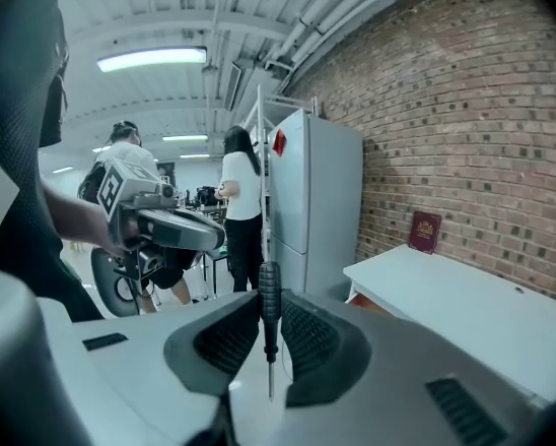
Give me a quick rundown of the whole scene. It's an indoor workspace with a white ceiling, strip lights and a brick wall on the right. A pale fridge stands near the middle with a white table to its right, and a dark red booklet is propped against the wall. Two people in white tops are in the background, and part of another person and a second handheld device show on the left.
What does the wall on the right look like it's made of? Brick, with pale mortar
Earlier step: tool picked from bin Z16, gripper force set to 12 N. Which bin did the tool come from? The tool came from bin Z16.
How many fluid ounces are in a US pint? There are 16 US fluid ounces in a US pint.
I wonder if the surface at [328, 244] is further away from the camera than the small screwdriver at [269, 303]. Yep
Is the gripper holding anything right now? Yes, it's holding a screwdriver with a dark handle and a thin metal shaft between its black fingers.
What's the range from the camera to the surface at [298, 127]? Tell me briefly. 76 cm.
